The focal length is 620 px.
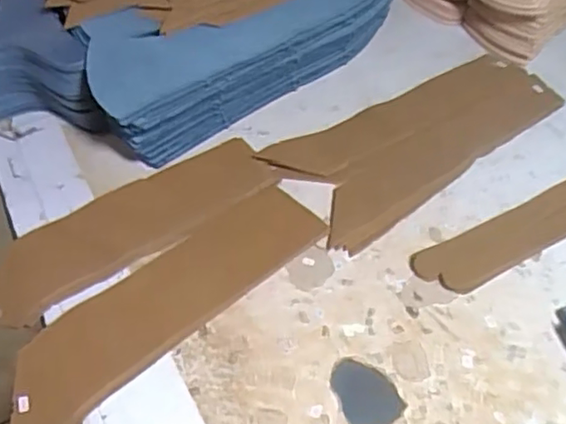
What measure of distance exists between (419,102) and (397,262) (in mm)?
154

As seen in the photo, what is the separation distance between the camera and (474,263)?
410mm

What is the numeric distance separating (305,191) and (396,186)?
0.066m

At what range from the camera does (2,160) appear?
46.4 cm

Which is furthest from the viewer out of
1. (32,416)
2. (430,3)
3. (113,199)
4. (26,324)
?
(430,3)

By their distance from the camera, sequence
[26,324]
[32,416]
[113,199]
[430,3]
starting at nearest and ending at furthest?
[32,416] < [26,324] < [113,199] < [430,3]

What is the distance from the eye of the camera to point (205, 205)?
426 mm

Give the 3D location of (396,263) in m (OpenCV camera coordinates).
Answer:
(0.074, 0.033, 0.412)

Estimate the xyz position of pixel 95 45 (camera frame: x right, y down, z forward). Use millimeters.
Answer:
(-138, -123, 443)

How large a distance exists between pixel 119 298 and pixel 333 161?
18.3 cm

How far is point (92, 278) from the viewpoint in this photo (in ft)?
1.286

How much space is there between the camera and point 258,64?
0.460m

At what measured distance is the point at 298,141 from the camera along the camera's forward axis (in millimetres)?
473

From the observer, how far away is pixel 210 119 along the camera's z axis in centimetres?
46.9

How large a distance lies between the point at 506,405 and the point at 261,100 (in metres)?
0.282

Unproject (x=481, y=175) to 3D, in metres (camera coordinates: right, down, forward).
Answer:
(0.146, -0.028, 0.463)

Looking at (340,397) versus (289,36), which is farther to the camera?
(289,36)

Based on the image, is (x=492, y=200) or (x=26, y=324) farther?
(x=492, y=200)

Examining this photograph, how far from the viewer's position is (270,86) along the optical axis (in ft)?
1.623

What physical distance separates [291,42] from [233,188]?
4.83 inches

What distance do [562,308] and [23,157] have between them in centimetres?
39.0

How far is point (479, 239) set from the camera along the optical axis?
1.388 feet
